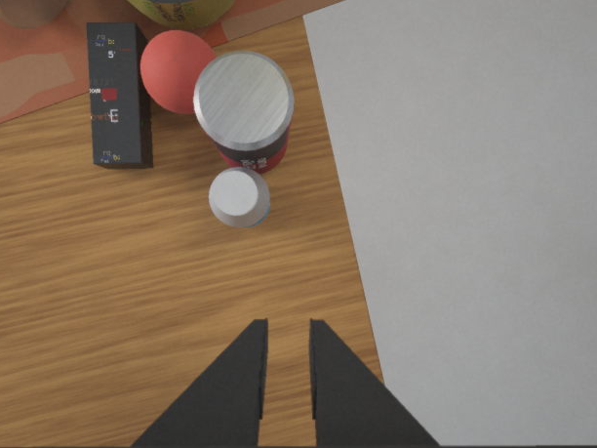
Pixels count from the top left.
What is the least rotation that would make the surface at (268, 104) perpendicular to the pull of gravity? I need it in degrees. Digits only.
0
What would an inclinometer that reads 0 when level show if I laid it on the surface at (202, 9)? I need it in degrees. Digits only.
83
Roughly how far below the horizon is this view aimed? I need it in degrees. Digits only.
86
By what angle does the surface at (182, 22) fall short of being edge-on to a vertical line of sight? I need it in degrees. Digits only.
12
